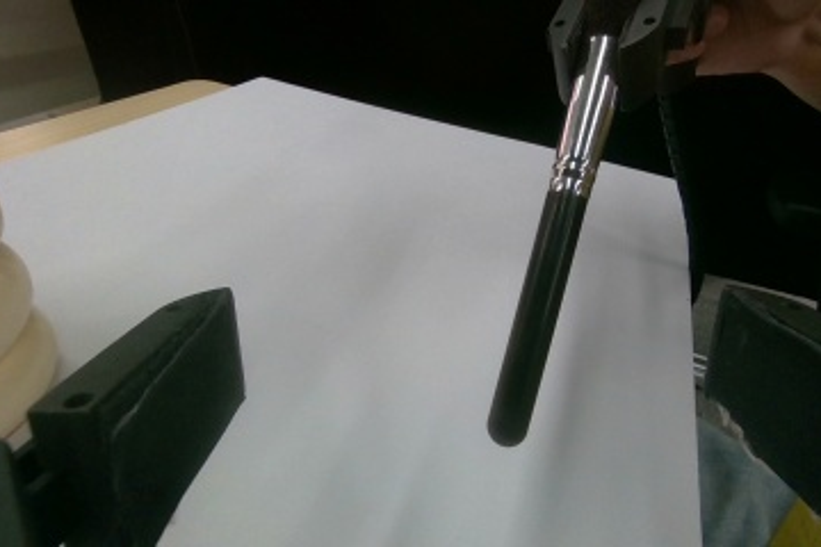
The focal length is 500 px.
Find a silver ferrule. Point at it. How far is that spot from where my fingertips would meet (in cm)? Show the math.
Where the fingertips would meet: pixel (465, 306), depth ≈ 11.4 cm
Silver ferrule: pixel (591, 108), depth ≈ 13.6 cm
Forward = object depth − fingertip depth = 13.6 − 11.4 = 2.2 cm
Right of the fingertips ≈ 3.7 cm
Down from the fingertips ≈ -5.3 cm
Total distance = √(forward² + right² + down²) = √(2.2² + 3.7² + (-5.3)²) = 6.8 cm
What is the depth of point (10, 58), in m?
1.311
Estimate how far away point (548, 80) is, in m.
0.955
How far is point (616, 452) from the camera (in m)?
0.226
